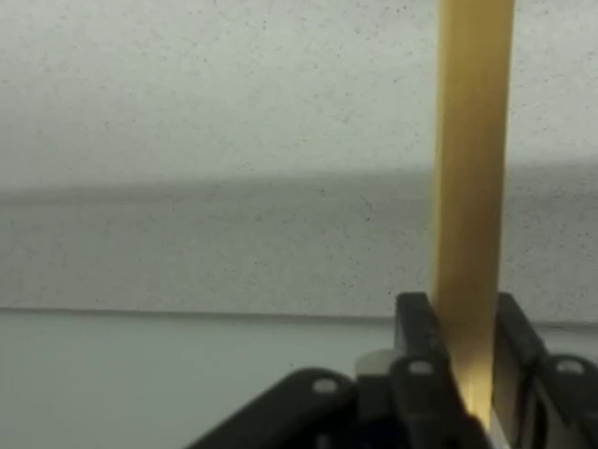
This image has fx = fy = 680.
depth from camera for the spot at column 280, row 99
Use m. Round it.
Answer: Looks like 0.44 m.
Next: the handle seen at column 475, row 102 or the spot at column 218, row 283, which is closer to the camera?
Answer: The handle seen at column 475, row 102 is nearer the lens.
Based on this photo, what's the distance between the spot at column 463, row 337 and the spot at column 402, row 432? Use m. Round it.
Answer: It comes to 0.05 m.
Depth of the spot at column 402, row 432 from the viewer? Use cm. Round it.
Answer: Estimated at 10 cm.
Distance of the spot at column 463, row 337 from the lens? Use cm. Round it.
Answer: I'd estimate 15 cm.
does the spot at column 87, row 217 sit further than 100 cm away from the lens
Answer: No.
